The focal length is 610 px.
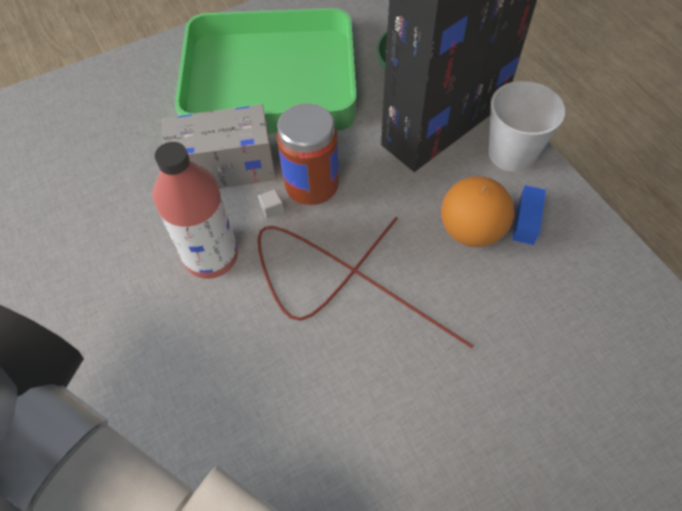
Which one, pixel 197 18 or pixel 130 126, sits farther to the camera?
pixel 197 18

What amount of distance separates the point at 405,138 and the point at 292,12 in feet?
0.970

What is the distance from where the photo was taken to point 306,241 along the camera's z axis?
0.728 meters

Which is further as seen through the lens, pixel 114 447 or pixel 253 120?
pixel 253 120

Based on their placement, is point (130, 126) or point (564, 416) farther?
point (130, 126)

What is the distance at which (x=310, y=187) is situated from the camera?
0.722 m

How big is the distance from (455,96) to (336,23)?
286mm

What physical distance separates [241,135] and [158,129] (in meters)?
0.170

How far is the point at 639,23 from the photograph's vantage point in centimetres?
203.5

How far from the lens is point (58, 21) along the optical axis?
2.094 meters

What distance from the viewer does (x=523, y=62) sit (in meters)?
1.952

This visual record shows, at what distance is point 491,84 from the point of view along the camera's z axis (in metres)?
0.766

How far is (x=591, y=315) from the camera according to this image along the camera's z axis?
0.676 metres

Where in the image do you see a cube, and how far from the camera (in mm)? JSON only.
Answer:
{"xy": [271, 203], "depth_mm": 733}

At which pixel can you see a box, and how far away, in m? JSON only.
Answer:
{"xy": [226, 144], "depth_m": 0.717}

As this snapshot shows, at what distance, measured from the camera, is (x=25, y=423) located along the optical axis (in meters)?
0.334

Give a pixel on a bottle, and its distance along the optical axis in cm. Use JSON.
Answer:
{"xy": [193, 213], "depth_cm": 59.9}

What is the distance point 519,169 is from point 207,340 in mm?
440

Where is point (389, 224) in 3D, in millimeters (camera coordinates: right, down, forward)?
(59, -38, 739)

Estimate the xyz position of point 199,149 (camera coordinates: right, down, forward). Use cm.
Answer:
(-16.6, -12.4, 71.4)
